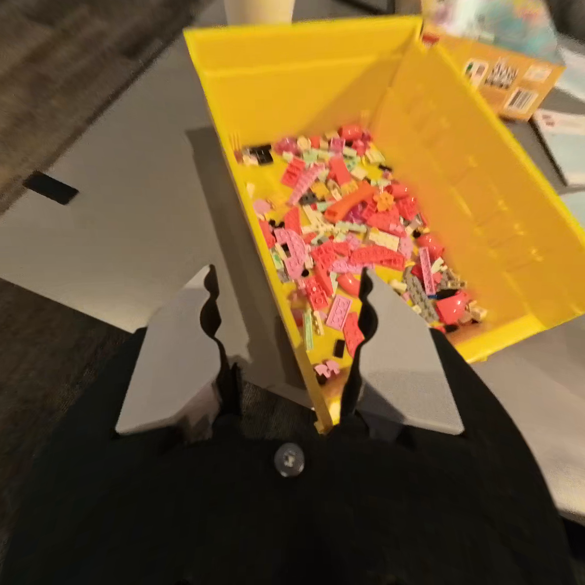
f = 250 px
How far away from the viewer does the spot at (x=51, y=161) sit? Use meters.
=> About 1.019 meters.
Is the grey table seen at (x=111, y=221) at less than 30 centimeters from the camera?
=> Yes.
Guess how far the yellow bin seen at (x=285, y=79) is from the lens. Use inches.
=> The yellow bin seen at (x=285, y=79) sits about 8.8 inches away.
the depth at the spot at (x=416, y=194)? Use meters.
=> That's 0.272 meters.
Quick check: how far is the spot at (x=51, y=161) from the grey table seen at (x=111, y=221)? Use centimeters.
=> 123.5 centimeters or so.
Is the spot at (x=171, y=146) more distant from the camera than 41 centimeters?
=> No.
